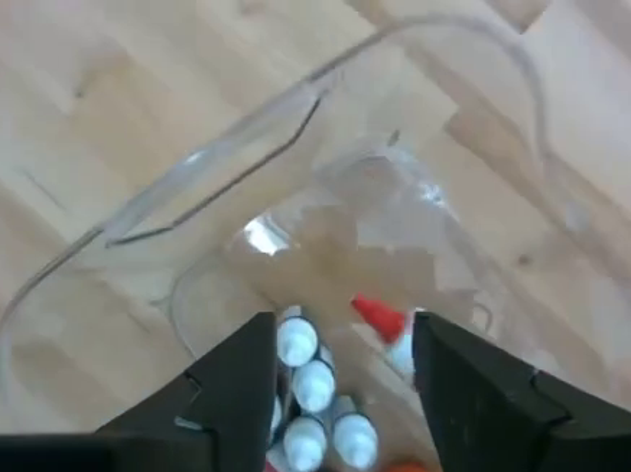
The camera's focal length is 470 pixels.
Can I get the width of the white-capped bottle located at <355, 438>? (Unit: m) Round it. Just about 0.02m.
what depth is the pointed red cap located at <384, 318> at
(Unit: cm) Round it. Maybe 20cm.
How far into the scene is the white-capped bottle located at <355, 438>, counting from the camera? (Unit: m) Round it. Around 0.19m.
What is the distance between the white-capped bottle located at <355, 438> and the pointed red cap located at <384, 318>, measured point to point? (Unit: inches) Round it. roughly 2in
